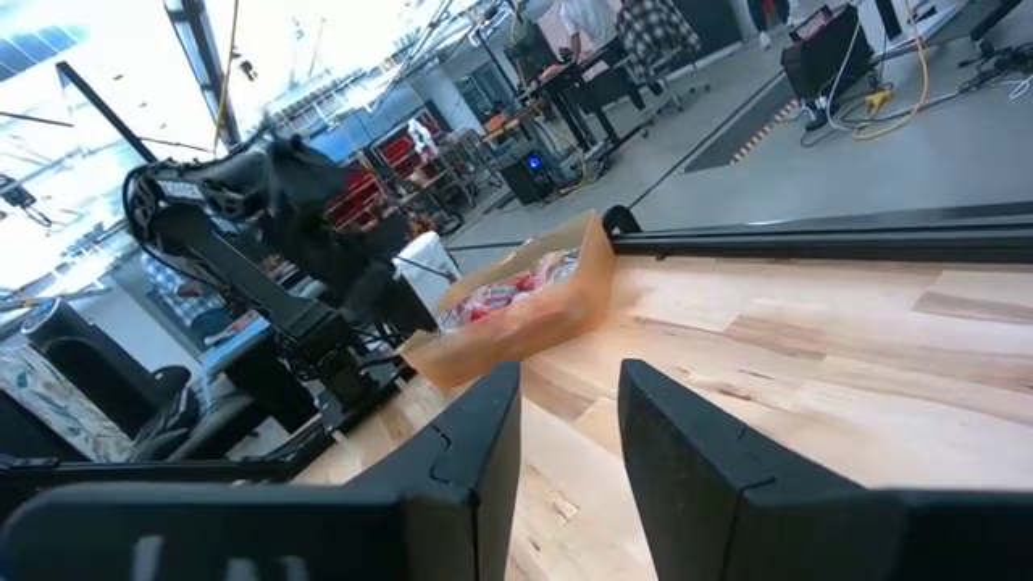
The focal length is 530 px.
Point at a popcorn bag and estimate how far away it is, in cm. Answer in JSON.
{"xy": [518, 307], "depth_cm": 57.9}
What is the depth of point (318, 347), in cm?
72.1
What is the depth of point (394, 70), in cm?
479.3
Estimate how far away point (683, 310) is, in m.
0.50
